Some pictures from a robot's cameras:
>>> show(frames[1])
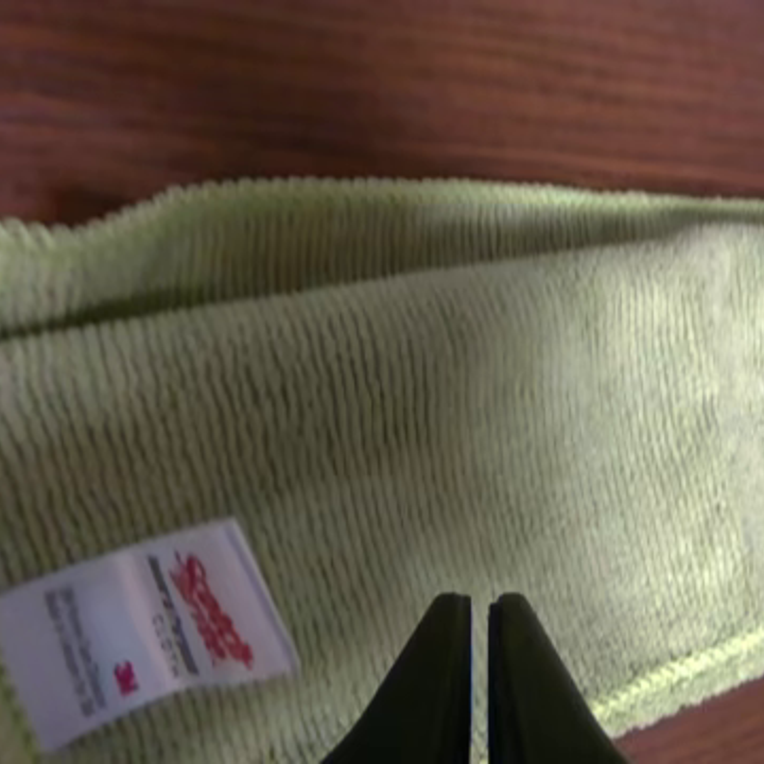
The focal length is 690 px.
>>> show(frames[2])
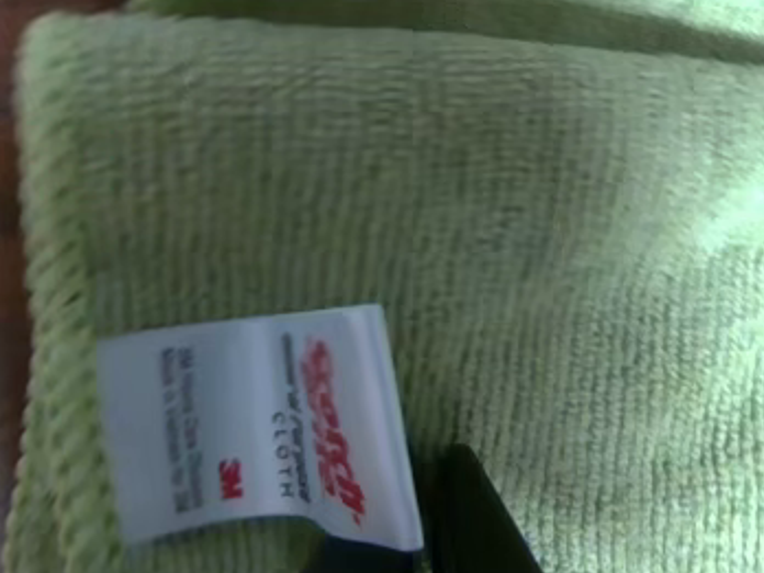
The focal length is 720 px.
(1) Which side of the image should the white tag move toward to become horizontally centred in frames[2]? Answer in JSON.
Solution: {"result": "right"}
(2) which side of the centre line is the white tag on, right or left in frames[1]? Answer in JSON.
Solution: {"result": "left"}
